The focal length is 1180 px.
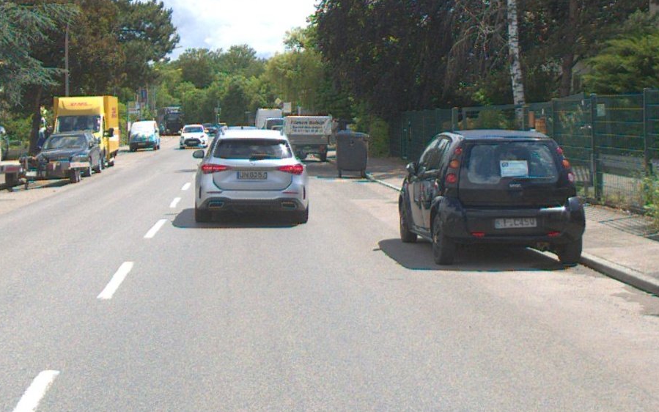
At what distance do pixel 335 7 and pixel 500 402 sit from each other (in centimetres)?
3650

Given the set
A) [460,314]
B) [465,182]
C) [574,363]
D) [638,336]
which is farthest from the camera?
[465,182]

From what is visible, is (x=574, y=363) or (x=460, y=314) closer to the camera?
(x=574, y=363)

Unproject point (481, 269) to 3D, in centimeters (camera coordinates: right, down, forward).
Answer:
(164, 65, 1289)

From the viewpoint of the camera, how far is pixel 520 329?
9.16 m

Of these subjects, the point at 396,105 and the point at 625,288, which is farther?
the point at 396,105

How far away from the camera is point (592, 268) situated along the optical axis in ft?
42.5

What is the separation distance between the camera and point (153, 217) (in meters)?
20.0

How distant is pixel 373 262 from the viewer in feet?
44.2

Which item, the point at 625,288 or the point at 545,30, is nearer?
the point at 625,288

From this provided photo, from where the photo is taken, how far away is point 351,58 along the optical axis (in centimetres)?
4385

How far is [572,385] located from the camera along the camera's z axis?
285 inches

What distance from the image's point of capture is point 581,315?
985 centimetres

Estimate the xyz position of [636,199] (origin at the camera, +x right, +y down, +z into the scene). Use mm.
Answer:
(4710, -116, 18494)

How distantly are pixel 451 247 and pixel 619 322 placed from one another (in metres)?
3.90

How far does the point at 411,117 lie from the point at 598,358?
110ft

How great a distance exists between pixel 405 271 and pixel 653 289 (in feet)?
8.30

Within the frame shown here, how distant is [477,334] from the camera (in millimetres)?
8905

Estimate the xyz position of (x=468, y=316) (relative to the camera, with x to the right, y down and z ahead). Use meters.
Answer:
(1.13, 0.86, 9.87)

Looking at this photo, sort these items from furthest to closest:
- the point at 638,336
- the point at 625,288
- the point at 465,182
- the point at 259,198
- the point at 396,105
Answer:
the point at 396,105 > the point at 259,198 > the point at 465,182 > the point at 625,288 > the point at 638,336

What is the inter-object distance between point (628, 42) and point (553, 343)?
25496mm

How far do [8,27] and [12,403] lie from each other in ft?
106

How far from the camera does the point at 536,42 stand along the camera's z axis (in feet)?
133
